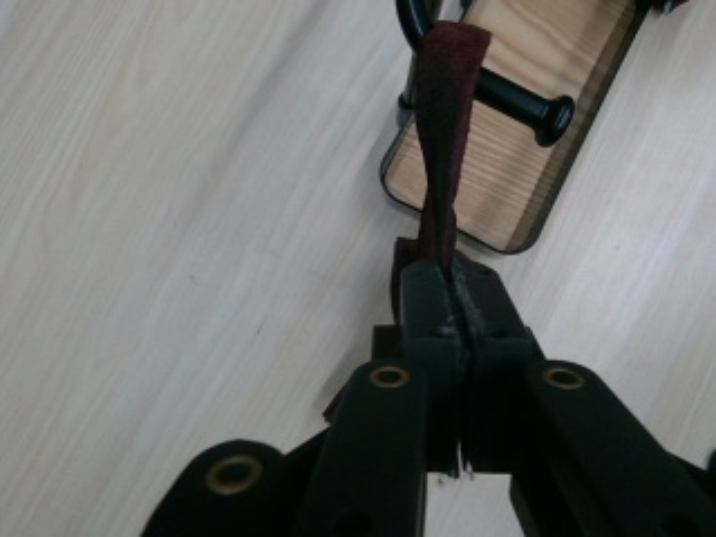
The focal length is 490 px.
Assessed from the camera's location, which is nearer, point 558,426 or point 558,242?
point 558,426

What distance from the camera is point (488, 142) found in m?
0.294

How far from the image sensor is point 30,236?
0.317 m

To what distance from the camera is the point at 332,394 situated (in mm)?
299

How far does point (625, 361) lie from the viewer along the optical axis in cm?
28.8

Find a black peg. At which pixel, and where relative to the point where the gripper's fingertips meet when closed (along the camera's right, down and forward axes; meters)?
[526, 108], offset (0.015, -0.041, -0.013)

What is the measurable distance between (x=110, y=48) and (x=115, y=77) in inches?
0.76

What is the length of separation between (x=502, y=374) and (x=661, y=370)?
0.269m

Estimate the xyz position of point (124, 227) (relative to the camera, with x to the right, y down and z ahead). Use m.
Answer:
(-0.143, -0.026, 0.314)

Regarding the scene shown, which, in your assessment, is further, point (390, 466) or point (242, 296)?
point (242, 296)

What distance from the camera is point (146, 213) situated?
313 mm

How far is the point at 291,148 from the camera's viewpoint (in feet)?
1.017

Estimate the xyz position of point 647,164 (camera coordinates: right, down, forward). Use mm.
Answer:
(186, -67, 295)

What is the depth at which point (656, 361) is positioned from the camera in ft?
0.941

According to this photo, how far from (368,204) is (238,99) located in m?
0.106

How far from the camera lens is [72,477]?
30.7 cm

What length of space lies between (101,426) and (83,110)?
19.6 centimetres
